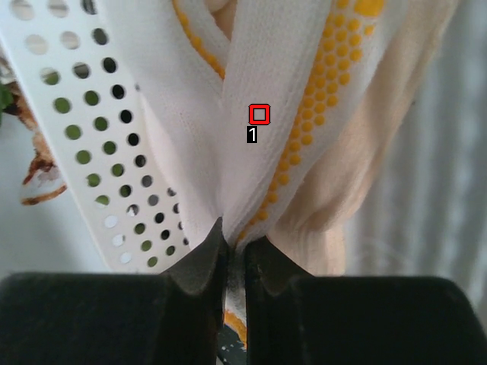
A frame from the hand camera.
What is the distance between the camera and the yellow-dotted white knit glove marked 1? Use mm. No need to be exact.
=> 103
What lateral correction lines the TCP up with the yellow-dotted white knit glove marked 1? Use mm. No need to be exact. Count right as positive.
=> 8
